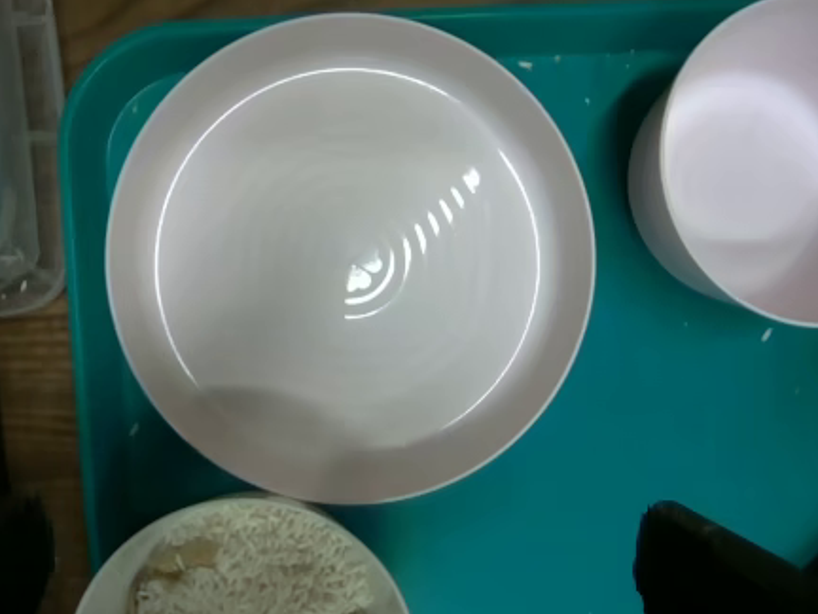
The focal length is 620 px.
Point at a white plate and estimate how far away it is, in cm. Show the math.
Location: (351, 249)
Endpoints: (178, 87), (522, 431)
Span in the image = √((522 − 178)² + (431 − 87)²) = 486 px
Physical span ≈ 18.5 cm
Distance from the camera = focal length × physical span / span in the image = 620 × 18.5 / 486 = 23.6 cm
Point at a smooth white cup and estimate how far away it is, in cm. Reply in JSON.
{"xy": [788, 182], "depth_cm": 25.9}
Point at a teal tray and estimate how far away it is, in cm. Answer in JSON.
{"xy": [754, 427], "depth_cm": 26.4}
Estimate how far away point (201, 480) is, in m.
0.252
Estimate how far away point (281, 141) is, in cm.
24.7
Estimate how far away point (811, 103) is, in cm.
25.0
